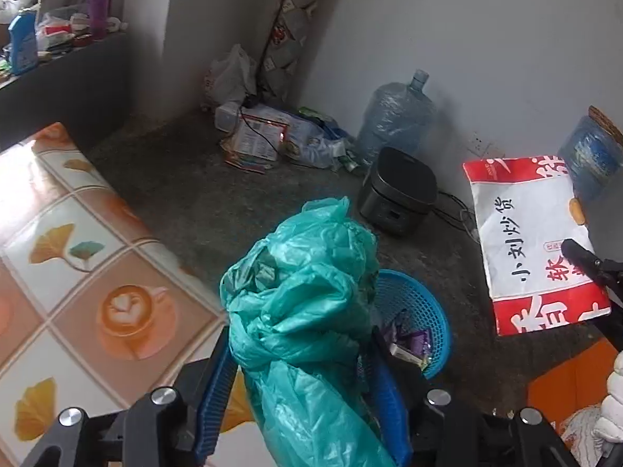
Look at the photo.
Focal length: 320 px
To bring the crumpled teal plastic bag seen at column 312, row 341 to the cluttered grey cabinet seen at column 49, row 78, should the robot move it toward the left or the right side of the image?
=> left
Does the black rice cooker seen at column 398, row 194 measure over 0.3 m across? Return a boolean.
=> false
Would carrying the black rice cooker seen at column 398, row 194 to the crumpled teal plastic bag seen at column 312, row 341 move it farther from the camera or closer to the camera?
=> closer
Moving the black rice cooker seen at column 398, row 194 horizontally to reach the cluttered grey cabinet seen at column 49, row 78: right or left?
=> left
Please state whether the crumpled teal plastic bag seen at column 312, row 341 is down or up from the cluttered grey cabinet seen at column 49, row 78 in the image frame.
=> down
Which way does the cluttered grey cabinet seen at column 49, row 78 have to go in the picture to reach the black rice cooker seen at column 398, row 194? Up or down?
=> down
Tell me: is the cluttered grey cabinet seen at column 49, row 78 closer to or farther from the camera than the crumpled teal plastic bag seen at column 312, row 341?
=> farther
